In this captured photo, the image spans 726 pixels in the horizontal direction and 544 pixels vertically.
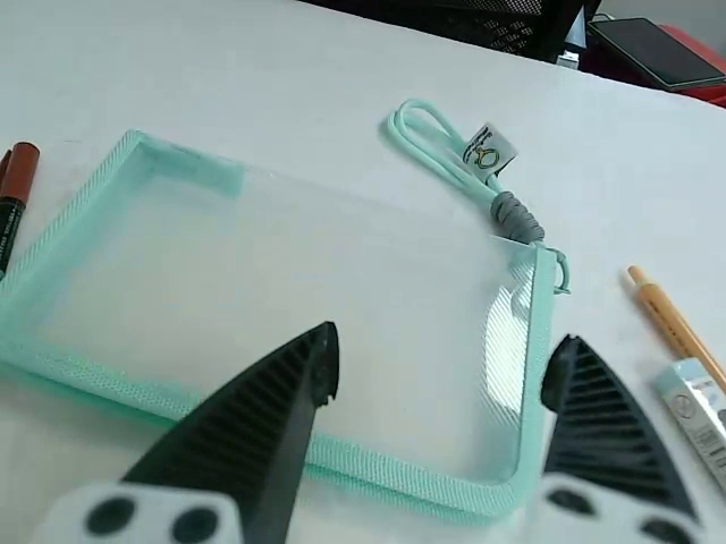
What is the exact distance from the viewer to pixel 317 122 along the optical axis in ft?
1.055

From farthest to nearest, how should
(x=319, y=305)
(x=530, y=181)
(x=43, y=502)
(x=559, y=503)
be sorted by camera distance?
(x=530, y=181)
(x=319, y=305)
(x=43, y=502)
(x=559, y=503)

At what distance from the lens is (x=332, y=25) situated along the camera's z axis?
0.397m

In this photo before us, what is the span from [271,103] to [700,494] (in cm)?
30.8

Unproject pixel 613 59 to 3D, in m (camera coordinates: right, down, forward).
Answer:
(0.532, -0.478, 1.151)

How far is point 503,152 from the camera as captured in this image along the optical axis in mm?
307

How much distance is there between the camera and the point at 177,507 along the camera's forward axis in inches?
2.98

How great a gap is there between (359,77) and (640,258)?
21.8 centimetres

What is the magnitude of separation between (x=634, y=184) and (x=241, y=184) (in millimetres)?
249

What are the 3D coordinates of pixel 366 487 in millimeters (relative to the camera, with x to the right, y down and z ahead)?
(-3, 80, 191)

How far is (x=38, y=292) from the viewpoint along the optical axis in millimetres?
211

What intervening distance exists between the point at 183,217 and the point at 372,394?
131mm

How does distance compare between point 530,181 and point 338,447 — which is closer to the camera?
point 338,447

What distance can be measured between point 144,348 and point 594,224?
0.825 feet

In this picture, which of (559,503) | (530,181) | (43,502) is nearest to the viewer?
(559,503)

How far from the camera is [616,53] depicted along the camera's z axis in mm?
1144

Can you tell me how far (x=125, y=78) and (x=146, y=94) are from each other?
0.069 feet

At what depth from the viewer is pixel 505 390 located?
0.232 m

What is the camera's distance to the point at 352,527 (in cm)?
18.4

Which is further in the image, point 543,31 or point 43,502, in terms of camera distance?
point 543,31

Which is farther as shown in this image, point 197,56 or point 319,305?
point 197,56

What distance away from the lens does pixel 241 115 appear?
0.314 metres

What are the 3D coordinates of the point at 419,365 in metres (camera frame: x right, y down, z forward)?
(0.020, 0.042, 0.230)
